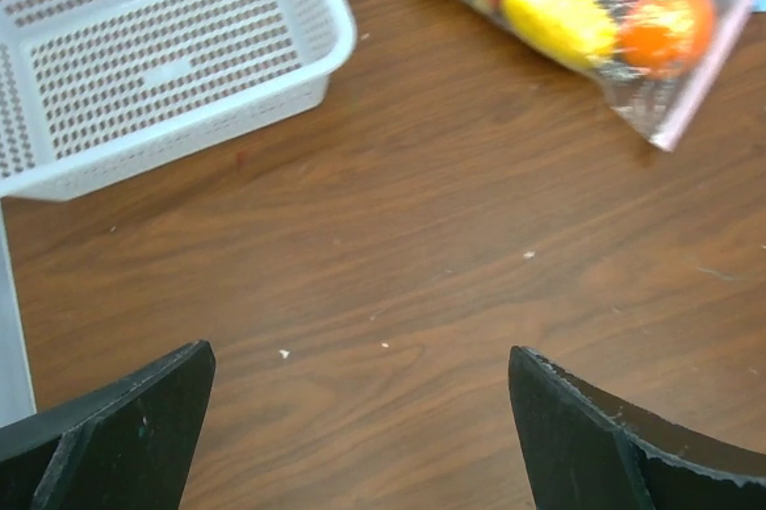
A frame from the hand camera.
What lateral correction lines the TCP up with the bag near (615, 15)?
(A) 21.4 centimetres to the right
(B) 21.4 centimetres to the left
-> A
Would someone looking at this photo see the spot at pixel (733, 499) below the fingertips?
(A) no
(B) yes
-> B
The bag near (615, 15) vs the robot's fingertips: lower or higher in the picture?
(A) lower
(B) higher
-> B
